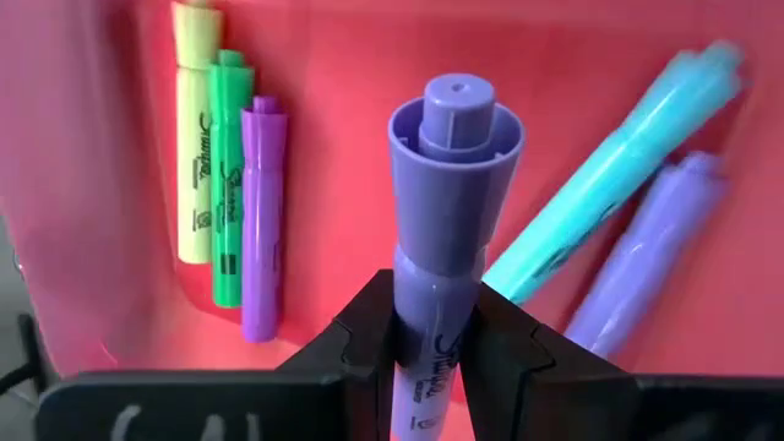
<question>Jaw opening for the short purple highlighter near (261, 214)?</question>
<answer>about 1.8 centimeters</answer>
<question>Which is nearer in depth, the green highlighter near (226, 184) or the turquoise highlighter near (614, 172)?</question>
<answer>the turquoise highlighter</answer>
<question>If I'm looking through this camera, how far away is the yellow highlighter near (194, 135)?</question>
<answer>about 17.7 centimeters</answer>
